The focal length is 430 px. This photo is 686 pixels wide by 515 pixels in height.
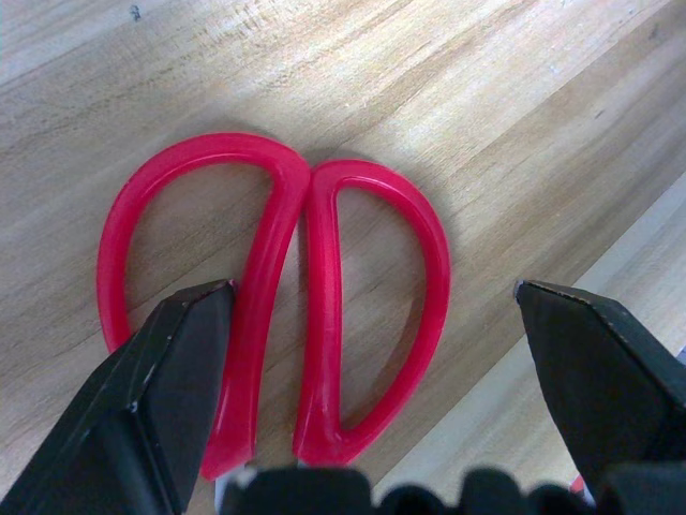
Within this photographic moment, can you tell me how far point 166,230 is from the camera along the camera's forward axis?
0.339 feet

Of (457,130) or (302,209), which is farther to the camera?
(457,130)

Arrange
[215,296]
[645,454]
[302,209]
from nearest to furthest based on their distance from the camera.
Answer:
[645,454], [215,296], [302,209]

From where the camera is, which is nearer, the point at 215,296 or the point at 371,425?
the point at 215,296

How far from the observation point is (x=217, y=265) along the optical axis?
0.107 m

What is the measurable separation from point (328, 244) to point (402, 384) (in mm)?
44

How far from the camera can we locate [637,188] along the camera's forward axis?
157mm

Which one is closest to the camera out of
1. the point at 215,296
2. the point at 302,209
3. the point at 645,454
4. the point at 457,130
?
the point at 645,454

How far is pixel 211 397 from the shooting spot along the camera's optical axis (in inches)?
3.32

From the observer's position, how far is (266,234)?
103 millimetres

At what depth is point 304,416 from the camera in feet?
0.352

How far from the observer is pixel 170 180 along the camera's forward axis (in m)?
0.100

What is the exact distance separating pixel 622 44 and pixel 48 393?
0.212 meters

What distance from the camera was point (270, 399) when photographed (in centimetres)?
11.0

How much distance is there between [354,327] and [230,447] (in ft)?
0.142

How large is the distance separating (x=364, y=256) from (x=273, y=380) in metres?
0.041

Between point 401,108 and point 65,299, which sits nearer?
point 65,299

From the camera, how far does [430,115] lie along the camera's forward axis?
0.415ft

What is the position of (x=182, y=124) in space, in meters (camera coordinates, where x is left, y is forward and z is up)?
(0.039, 0.105, 0.033)

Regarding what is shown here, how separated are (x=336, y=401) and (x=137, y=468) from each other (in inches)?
2.24

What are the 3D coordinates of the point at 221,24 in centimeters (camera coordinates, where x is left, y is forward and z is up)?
(3.1, 10.8, 6.0)

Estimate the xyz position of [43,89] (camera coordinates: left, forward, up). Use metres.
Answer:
(0.069, 0.097, 0.039)
